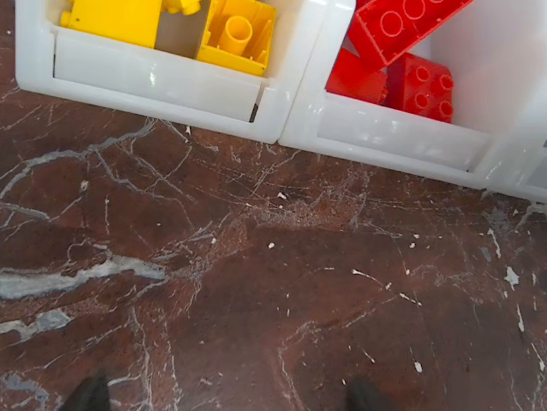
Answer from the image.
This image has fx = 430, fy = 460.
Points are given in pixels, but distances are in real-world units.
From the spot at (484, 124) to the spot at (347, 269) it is 102 millimetres.
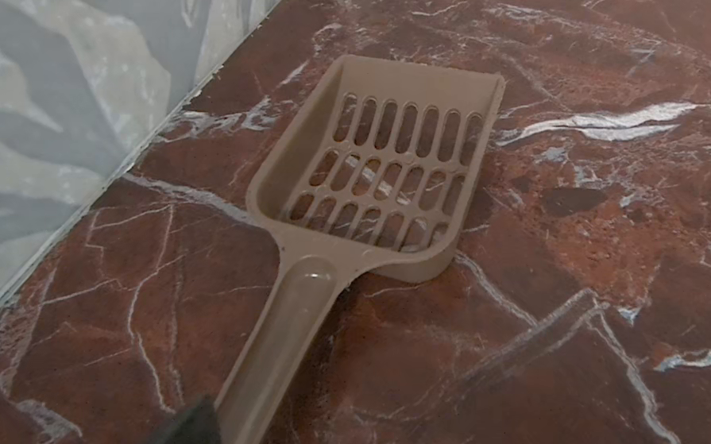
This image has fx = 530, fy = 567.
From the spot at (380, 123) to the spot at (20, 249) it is 202 millimetres.
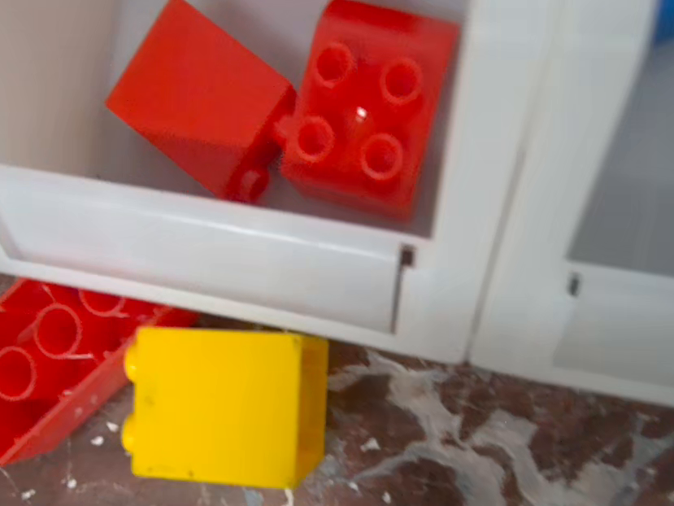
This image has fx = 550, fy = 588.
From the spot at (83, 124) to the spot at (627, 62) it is 139 millimetres.
